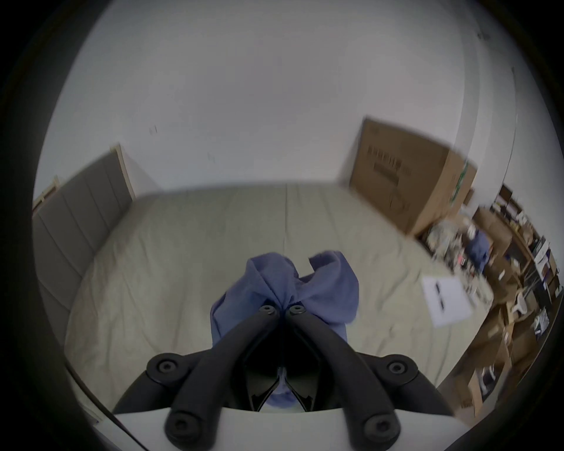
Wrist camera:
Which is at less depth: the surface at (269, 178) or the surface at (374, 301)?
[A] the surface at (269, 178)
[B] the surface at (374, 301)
[B] the surface at (374, 301)
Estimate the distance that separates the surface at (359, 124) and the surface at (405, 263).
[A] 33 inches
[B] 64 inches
[A] 33 inches
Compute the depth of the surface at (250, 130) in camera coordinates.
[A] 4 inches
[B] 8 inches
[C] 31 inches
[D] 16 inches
[C] 31 inches
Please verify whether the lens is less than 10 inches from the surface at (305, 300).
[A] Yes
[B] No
[A] Yes
